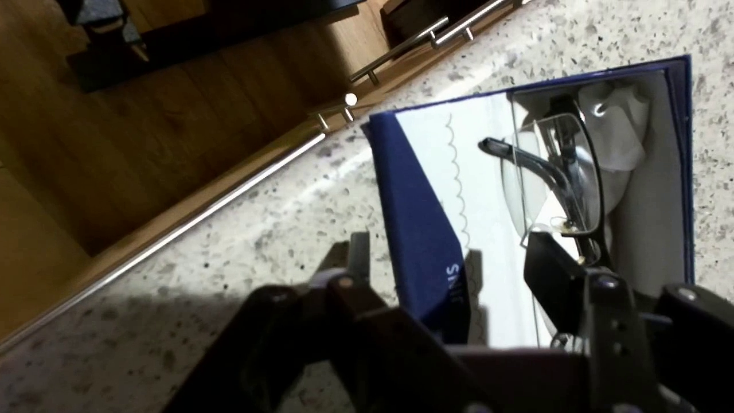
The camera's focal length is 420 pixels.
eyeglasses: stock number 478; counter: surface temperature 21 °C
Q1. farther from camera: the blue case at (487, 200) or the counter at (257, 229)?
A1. The blue case

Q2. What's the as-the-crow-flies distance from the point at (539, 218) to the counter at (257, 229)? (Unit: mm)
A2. 141 mm

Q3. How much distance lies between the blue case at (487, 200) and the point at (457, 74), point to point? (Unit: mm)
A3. 62 mm

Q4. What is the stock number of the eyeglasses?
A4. Stock number 478.

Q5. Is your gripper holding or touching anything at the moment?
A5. I can't tell for certain, but my open jaws are over the lower part of a blue and white box and don't appear to be gripping anything.

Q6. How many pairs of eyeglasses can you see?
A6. There is one pair of eyeglasses.

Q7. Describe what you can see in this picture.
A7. A dark gripper reaches over an open blue and white box with eyeglasses inside, resting on a speckled pale counter above a wooden floor.

